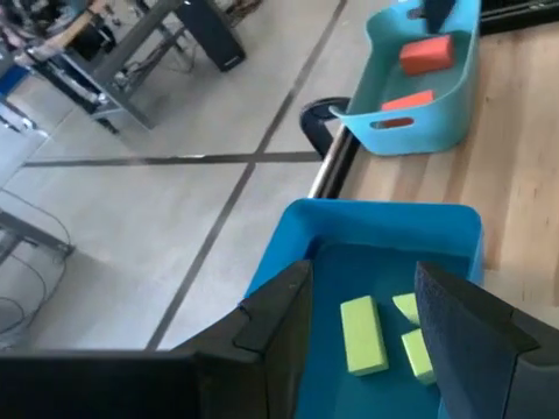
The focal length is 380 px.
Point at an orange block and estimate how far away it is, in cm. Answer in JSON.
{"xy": [427, 56], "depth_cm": 47.1}
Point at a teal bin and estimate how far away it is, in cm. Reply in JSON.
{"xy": [438, 127], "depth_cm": 37.6}
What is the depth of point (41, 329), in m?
2.174
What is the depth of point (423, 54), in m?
0.472
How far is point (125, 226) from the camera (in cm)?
243.3
